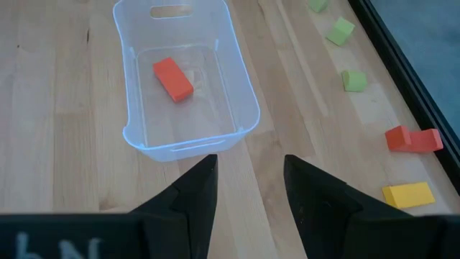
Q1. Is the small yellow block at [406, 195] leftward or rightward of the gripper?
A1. Right, no doubt.

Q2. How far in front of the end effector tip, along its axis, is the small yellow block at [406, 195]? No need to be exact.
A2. 17 centimeters.

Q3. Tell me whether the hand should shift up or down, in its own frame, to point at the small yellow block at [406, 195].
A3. The gripper should go down.

